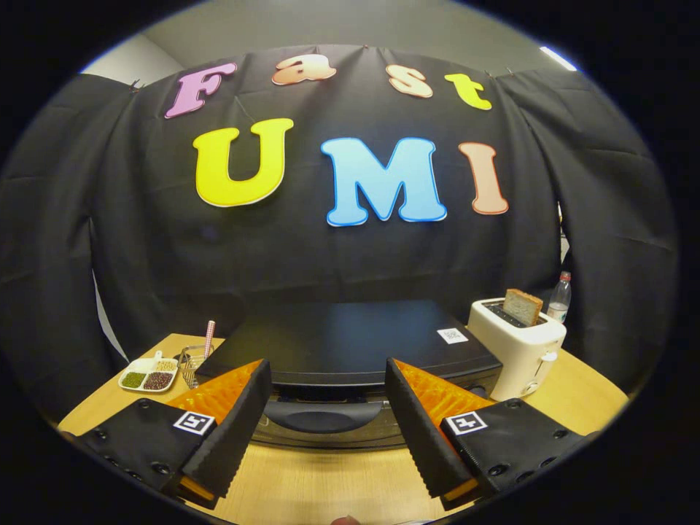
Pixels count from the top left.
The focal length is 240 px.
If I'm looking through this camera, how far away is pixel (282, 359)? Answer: 8.8 inches
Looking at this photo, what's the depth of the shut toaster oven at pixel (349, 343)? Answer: 10.5 inches
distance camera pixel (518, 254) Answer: 27.5 inches
